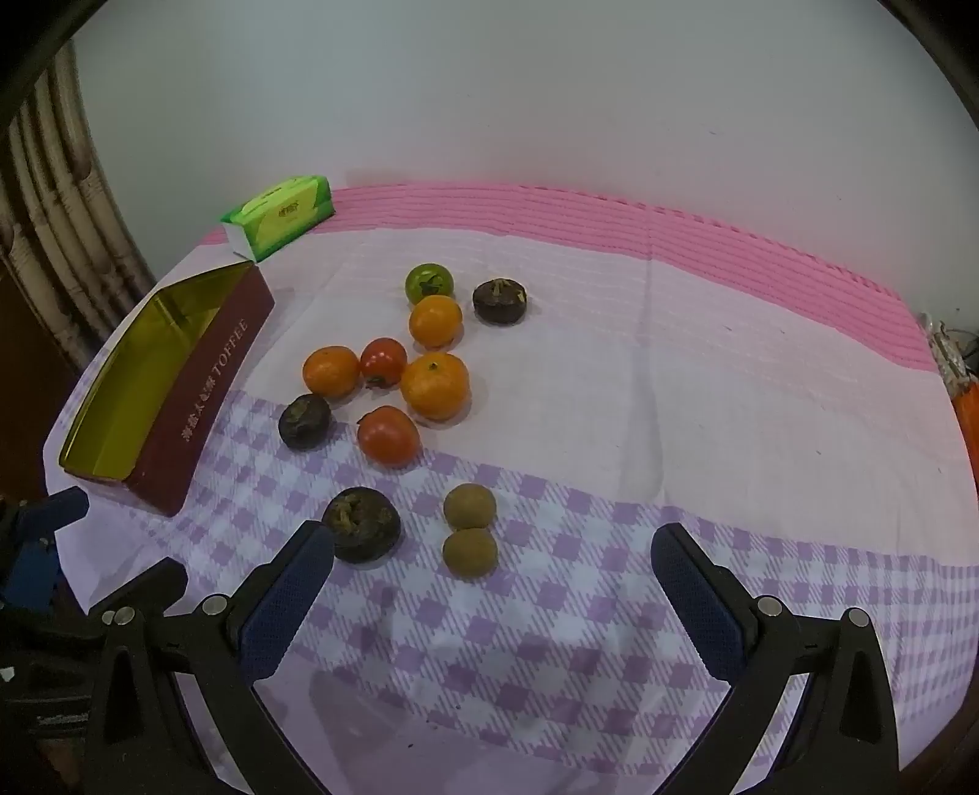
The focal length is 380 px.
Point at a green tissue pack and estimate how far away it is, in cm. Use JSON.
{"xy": [294, 205], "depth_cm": 37.8}
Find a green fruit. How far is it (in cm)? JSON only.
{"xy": [470, 503], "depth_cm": 17.4}
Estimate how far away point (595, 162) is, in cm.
38.1
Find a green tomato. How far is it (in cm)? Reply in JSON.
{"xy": [426, 280], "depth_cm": 26.6}
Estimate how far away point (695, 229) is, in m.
0.36
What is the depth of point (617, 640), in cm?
14.6
